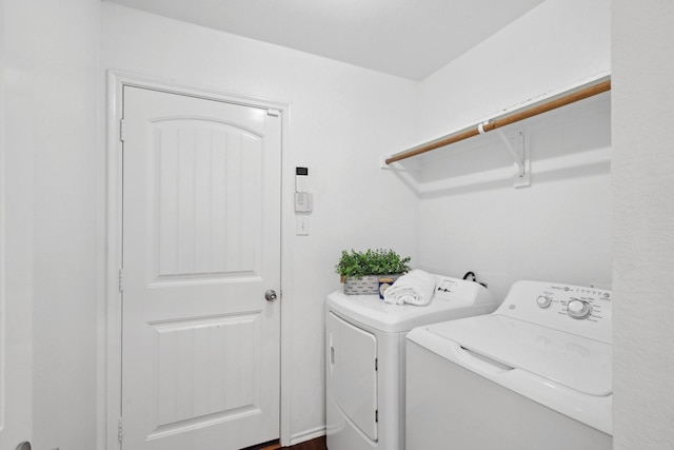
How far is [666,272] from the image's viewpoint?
1.27 ft

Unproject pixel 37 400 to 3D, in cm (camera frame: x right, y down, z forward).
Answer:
(-81, 48, 84)

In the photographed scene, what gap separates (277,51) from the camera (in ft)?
6.35

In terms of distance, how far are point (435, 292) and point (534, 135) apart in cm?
98

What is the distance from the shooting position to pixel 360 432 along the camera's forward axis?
4.86 ft

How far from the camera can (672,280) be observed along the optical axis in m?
0.38

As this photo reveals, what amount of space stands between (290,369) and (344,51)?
205 cm

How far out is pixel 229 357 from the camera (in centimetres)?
179

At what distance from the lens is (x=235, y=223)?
1.82m

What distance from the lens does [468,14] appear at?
1.66m

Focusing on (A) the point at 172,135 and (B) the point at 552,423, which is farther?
(A) the point at 172,135

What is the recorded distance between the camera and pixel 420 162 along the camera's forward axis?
2.38m

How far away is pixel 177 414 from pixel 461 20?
2.65m

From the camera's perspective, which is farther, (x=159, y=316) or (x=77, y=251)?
(x=159, y=316)

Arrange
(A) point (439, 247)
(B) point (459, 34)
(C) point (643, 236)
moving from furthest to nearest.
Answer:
(A) point (439, 247) > (B) point (459, 34) > (C) point (643, 236)

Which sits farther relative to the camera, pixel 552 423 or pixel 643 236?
pixel 552 423

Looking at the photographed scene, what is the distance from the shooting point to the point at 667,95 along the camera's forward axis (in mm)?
386

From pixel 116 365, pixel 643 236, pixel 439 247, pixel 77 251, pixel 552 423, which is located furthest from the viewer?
pixel 439 247

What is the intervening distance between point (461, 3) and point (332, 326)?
1.83 m

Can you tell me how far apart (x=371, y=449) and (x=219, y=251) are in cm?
126

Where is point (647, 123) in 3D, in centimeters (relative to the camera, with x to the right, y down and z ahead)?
(40, -13, 40)

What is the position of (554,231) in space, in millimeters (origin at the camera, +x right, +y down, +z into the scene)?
(1065, 31, 1521)

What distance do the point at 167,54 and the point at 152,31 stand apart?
0.42 feet
